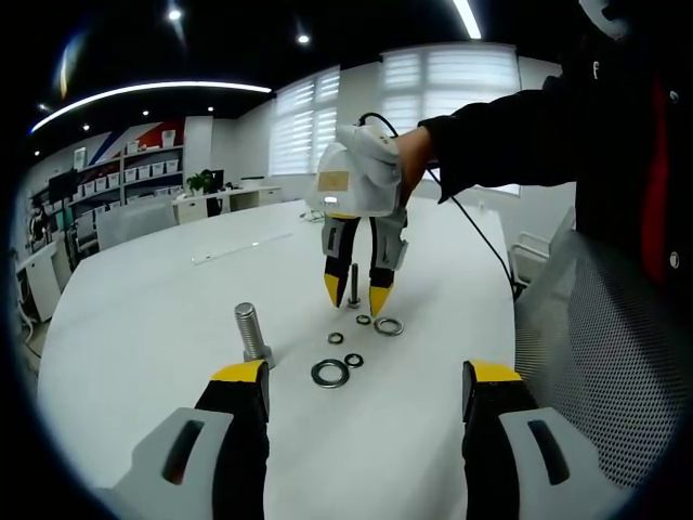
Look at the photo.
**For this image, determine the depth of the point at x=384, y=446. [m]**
Roughly 0.128 meters from the viewpoint.

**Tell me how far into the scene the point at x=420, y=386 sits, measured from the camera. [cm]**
The point at x=420, y=386 sits about 18.5 centimeters away.

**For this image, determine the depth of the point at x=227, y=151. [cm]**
Estimated at 484.8 centimeters.

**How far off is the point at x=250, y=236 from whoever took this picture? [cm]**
Its depth is about 61.6 centimeters.

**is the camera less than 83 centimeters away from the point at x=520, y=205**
No

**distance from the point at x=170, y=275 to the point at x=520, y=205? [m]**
Approximately 2.656 meters.

